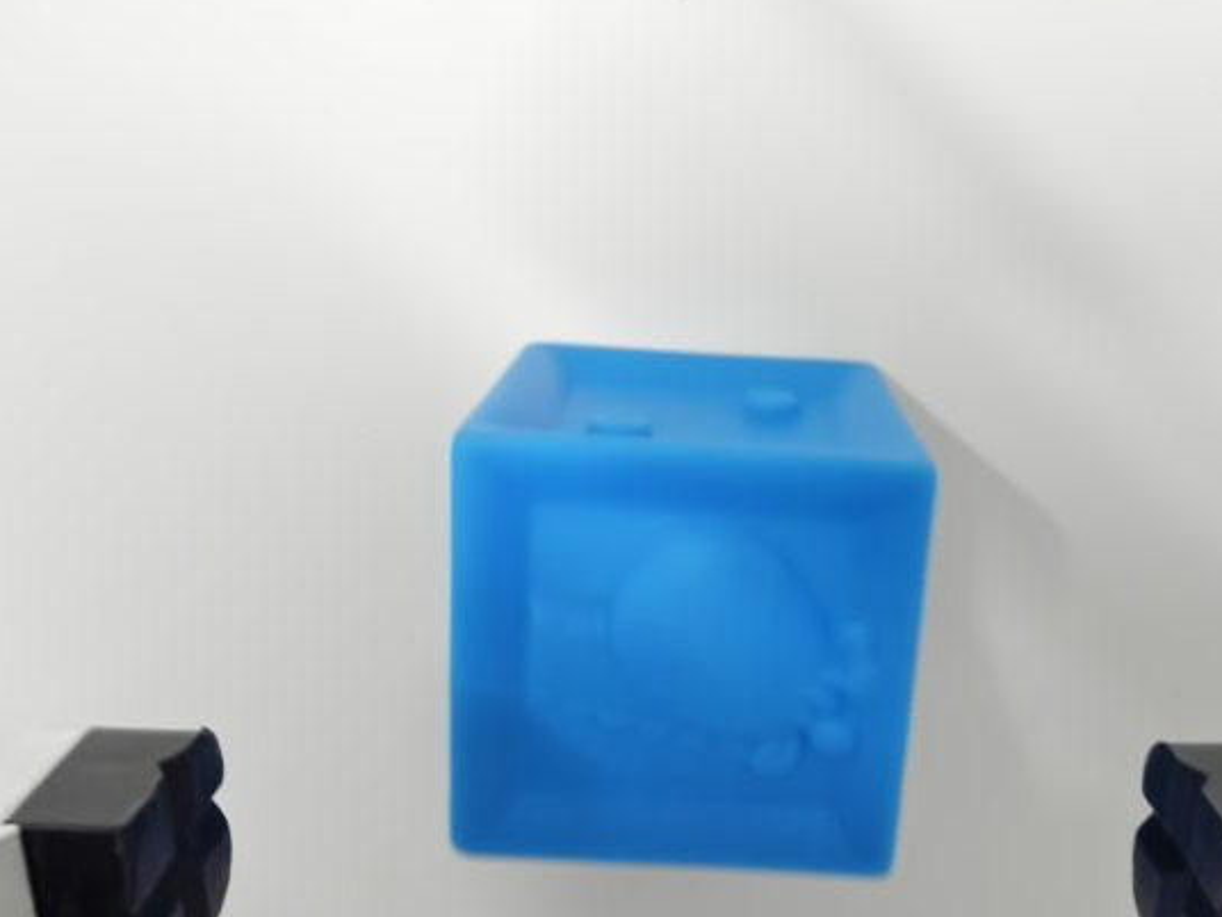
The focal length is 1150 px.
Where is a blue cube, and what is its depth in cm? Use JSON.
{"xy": [691, 530], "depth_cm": 13.2}
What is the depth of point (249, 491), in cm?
18.2
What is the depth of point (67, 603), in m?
0.19
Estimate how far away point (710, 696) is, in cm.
13.6
